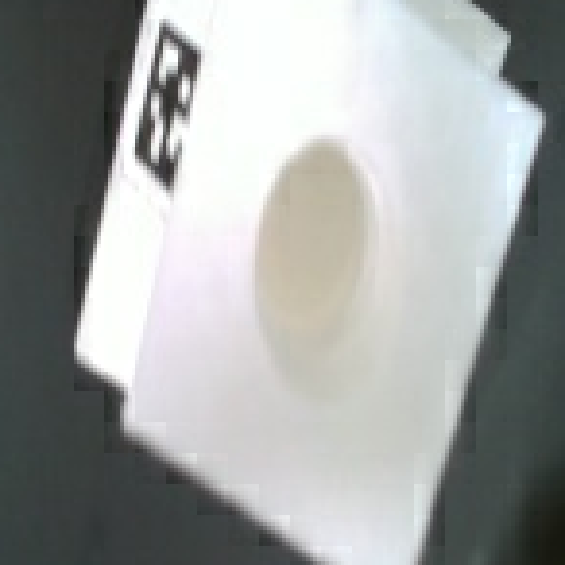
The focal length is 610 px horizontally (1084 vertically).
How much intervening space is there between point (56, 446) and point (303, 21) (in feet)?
0.355

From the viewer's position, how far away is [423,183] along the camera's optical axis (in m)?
0.108

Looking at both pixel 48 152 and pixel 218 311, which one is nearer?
pixel 218 311

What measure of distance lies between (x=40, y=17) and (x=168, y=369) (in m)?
0.082

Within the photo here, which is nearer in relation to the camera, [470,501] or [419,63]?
[419,63]

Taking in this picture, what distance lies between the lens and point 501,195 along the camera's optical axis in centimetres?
10.9

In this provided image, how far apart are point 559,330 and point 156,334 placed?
5.08 inches

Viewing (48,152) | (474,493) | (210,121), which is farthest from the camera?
(474,493)

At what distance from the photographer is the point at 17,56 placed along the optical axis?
15.7 cm

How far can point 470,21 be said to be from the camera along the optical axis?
0.533 ft

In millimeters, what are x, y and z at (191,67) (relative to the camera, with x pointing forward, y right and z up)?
(150, -22, 30)

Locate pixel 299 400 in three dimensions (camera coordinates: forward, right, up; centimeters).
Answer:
(11.0, 0.3, -1.2)

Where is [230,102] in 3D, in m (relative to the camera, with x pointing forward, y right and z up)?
(0.102, -0.009, 0.017)

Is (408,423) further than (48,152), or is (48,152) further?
(48,152)

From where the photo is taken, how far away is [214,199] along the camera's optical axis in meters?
0.104

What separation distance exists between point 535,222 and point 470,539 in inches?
2.20

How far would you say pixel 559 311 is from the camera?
183mm

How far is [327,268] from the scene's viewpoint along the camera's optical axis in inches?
4.71

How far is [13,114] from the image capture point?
158 mm

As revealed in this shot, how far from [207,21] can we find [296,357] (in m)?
0.061

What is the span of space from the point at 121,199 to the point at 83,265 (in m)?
0.019

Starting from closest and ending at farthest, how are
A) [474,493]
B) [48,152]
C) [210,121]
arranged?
[210,121], [48,152], [474,493]

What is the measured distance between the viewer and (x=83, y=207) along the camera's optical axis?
0.535 feet
